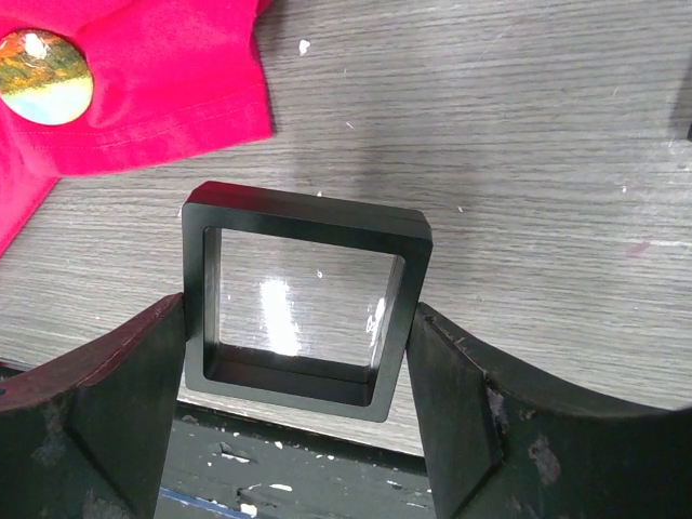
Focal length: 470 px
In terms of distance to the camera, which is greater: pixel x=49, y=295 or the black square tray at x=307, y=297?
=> Pixel x=49, y=295
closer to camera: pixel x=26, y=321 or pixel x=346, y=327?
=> Pixel x=346, y=327
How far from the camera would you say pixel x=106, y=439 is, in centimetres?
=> 8.5 cm
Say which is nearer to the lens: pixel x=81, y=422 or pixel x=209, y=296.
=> Pixel x=81, y=422
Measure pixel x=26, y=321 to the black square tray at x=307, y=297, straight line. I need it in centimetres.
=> 25.7 cm
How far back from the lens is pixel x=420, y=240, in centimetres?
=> 12.6 cm
